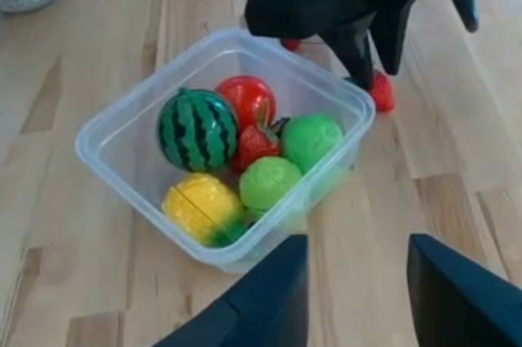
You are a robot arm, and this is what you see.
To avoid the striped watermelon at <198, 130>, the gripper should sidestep right.
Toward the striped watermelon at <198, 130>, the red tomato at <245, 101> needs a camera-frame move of 3 centimetres to the left, 2 centimetres down and 2 centimetres back.
